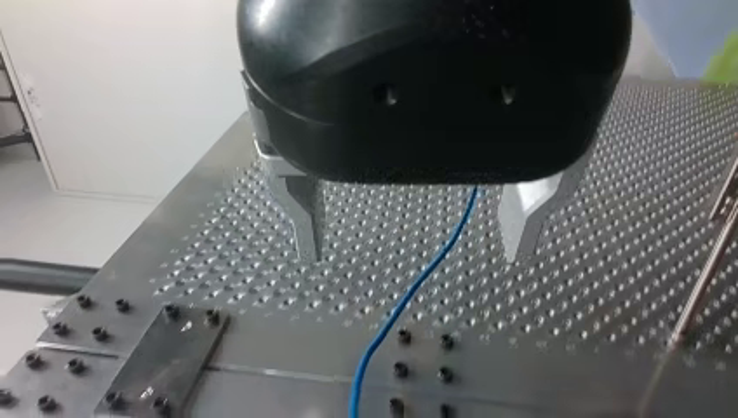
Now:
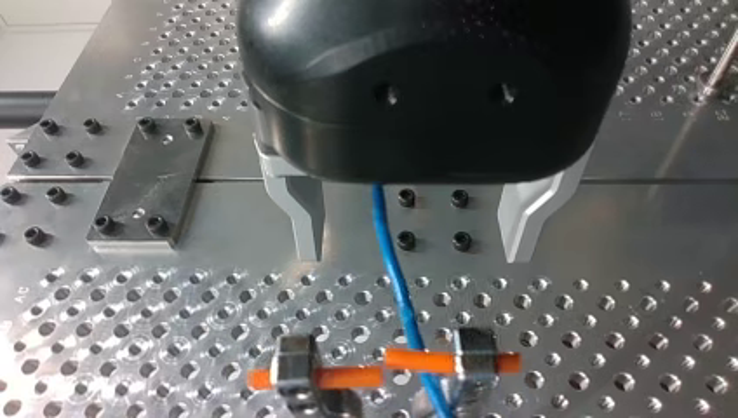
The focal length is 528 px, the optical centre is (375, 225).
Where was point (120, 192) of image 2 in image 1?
[134, 371]
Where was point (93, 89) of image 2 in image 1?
[130, 272]
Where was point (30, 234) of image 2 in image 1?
[42, 401]
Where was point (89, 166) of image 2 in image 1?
[111, 342]
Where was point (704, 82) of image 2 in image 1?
[671, 329]
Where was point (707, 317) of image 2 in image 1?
out of view
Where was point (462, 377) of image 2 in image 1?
out of view
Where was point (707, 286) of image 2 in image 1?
out of view
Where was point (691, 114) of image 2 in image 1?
[661, 357]
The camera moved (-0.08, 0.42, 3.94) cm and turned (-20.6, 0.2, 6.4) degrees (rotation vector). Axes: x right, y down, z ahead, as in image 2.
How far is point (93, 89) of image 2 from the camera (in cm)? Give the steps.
In image 1: (130, 272)
Lens distortion: small
Without the rotation = (130, 272) rotated by (20.6, -0.2, -6.4) degrees = (118, 107)
Disparity in x = 118 − 93 = 25 px
Pixels from centre = 118 − 375 = -257 px
Depth = (focal length × move right − pixels from centre × move ahead) / disparity = (528 × (-0.08) − (-257) × 3.94) / 25 = (-42.24 − (-1012.58)) / 25 = 970.34 / 25 = 38.8 cm
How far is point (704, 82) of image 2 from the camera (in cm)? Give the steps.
In image 1: (671, 329)
Lens distortion: small
Without the rotation = (671, 329) rotated by (20.6, -0.2, -6.4) degrees = (669, 103)
Disparity in x = 669 − 704 = -35 px
Pixels from centre = 669 − 375 = 294 px
Depth = (focal length × move right − pixels from centre × move ahead) / disparity = (528 × (-0.08) − 294 × 3.94) / (-35) = (-42.24 − 1158.36) / (-35) = -1200.6 / (-35) = 34.3 cm
